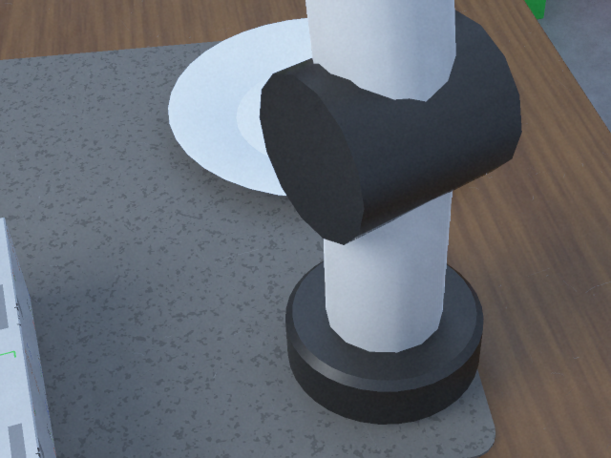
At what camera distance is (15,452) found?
1.453 feet

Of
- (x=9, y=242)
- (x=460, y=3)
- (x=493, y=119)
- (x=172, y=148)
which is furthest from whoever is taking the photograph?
(x=460, y=3)

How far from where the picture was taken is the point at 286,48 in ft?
2.58

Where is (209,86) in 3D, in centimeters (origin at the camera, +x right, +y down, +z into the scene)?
(-7.1, -10.6, 74.8)

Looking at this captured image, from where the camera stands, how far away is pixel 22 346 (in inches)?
19.26

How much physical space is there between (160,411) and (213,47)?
1.108ft

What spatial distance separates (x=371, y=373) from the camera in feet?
1.67

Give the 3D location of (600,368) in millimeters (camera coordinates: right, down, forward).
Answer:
(163, 77, 553)

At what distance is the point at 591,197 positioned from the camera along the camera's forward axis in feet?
2.16

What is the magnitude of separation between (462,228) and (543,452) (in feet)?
0.57

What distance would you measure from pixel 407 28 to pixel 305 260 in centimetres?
24.6

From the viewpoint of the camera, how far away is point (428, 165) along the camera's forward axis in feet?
1.40

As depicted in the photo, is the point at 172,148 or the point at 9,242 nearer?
the point at 9,242

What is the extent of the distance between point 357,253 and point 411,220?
3.3 centimetres

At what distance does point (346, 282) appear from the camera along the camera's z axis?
49.5 centimetres

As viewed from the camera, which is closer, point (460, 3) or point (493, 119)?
point (493, 119)

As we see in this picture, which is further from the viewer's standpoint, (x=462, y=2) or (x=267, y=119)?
(x=462, y=2)

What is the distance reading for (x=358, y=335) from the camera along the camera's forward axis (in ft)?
1.69

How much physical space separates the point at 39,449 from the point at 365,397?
0.16 meters

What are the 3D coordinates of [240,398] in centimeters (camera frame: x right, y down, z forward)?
(-3.5, 9.2, 54.5)

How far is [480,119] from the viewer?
0.43 metres

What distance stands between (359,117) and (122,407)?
0.23 m

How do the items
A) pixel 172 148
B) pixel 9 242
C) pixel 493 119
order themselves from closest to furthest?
pixel 493 119 → pixel 9 242 → pixel 172 148
